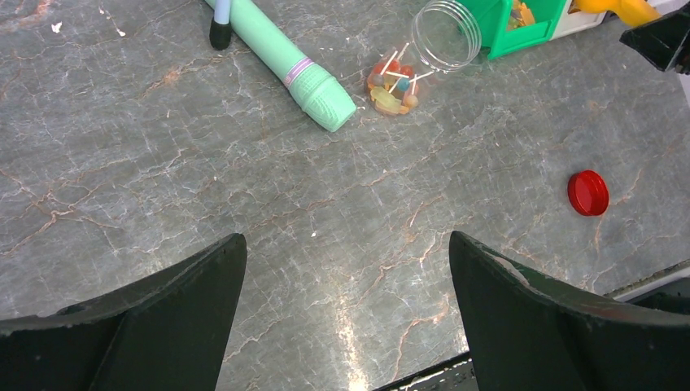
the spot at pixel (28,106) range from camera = 11.2 in
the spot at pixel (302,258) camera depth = 13.3 in
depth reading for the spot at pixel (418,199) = 15.6 in
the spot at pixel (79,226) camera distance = 11.1 in
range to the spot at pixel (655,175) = 21.9 in
